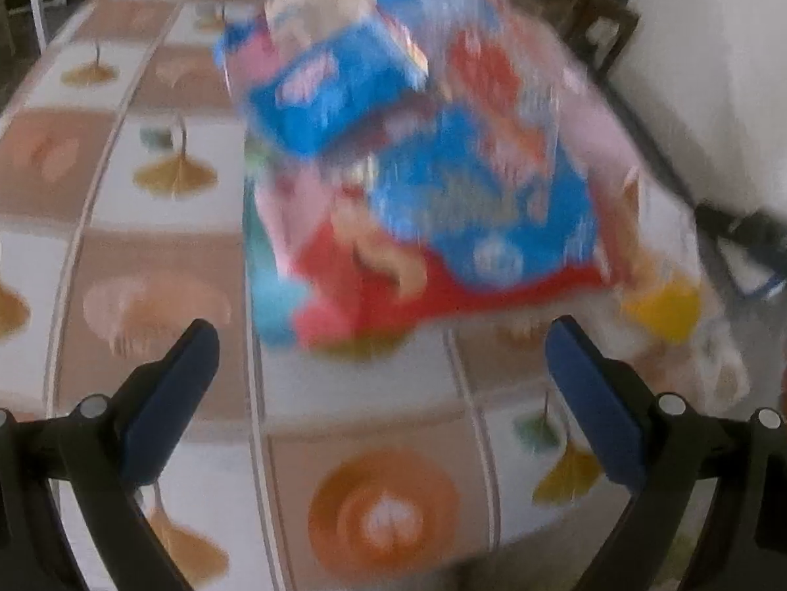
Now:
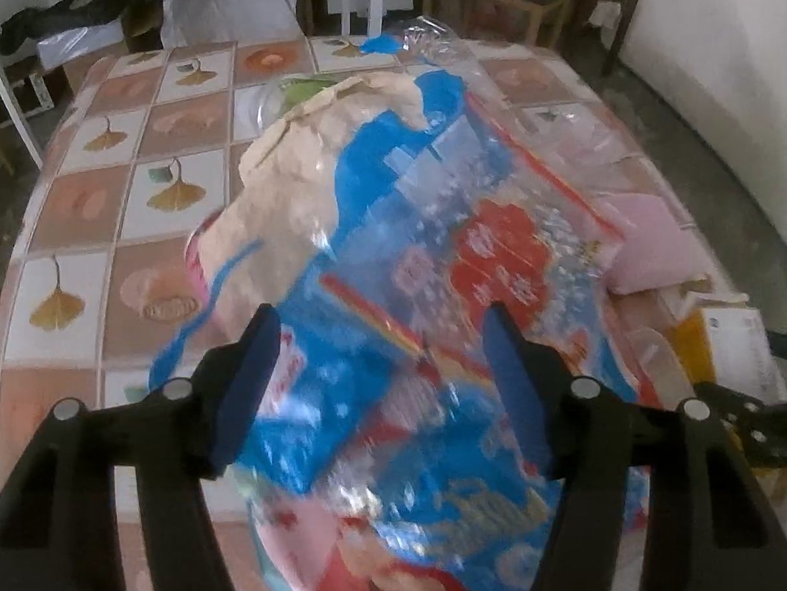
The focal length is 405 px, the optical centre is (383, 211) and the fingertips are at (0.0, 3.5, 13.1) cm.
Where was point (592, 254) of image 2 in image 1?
[553, 92]
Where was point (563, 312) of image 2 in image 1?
[528, 112]
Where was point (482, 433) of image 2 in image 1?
[467, 139]
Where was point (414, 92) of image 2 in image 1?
out of view
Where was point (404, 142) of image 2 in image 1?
out of view
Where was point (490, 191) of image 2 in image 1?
[484, 29]
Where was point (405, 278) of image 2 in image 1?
[417, 43]
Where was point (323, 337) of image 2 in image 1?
[354, 54]
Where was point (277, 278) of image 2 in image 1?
[324, 29]
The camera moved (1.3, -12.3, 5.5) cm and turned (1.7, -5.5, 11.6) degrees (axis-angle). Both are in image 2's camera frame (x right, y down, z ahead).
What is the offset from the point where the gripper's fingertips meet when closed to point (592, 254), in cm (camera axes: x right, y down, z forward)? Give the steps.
In image 1: (553, 92)
Lens distortion: too large to triangulate
Depth by eye ≈ 19.4 cm
Right of the camera ≈ 11.1 cm
Down from the camera ≈ 2.3 cm
Offset = (right, down, depth) − fingertips = (11.1, 2.3, 19.4) − (0.0, 3.5, 13.1) = (11.1, -1.2, 6.3) cm
Would the fingertips close on that exact spot? no
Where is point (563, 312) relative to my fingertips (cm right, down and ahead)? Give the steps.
In image 1: (528, 112)
Lens distortion: too large to triangulate
Depth by eye ≈ 17.6 cm
Right of the camera ≈ 8.6 cm
Down from the camera ≈ 4.8 cm
Offset = (right, down, depth) − fingertips = (8.6, 4.8, 17.6) − (0.0, 3.5, 13.1) = (8.6, 1.3, 4.5) cm
Would the fingertips close on that exact spot? no
